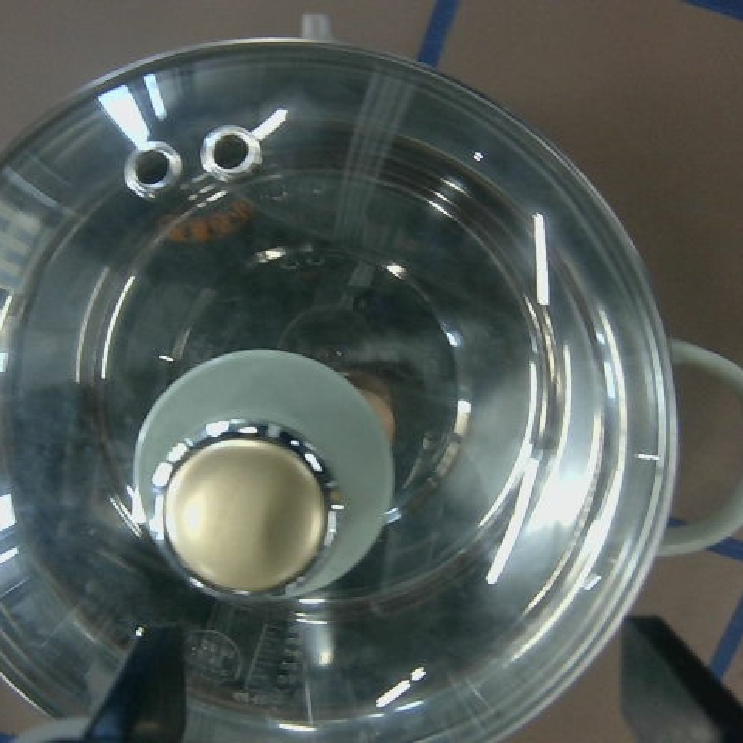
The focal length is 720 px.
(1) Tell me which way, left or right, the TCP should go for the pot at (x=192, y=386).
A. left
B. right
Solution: A.
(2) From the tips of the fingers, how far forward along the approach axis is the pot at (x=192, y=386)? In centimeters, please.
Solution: 1.6 centimeters.
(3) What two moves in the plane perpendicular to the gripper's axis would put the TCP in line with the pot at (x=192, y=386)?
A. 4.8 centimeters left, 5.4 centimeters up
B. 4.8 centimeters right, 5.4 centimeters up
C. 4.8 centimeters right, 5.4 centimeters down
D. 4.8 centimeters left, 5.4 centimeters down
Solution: A.
